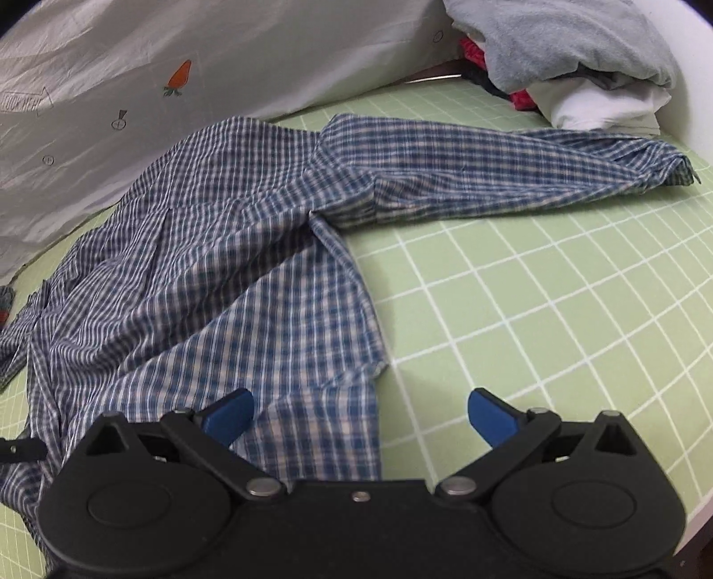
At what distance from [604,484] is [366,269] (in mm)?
209

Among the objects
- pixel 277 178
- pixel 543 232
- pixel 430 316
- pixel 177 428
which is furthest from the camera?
pixel 277 178

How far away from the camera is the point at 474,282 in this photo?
0.216 meters

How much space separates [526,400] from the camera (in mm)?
162

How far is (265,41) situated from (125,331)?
17.47 inches

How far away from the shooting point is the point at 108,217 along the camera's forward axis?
44.1cm

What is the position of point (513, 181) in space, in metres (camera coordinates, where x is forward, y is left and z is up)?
(0.267, -0.138, 0.118)

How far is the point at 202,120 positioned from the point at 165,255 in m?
0.310

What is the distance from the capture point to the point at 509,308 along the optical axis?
19.9 cm

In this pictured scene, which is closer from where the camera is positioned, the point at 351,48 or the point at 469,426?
the point at 469,426

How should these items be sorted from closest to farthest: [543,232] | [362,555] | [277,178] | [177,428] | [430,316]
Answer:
1. [362,555]
2. [177,428]
3. [430,316]
4. [543,232]
5. [277,178]

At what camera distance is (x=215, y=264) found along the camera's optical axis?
22.3 centimetres

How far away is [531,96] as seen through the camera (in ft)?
1.118

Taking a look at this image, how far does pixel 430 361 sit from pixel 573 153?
9.90 inches

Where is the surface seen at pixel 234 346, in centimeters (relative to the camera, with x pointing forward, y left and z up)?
(20.5, 8.5, -2.4)

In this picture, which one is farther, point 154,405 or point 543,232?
point 543,232

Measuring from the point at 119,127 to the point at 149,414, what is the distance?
512 millimetres

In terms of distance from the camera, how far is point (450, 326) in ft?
0.656

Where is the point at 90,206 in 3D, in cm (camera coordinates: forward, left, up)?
(46.1, 53.8, 20.2)

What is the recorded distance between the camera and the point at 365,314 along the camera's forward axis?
20.7cm

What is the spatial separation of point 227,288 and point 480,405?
0.195 m

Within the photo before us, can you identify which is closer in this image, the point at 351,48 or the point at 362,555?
the point at 362,555

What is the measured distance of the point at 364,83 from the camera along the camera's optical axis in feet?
1.505
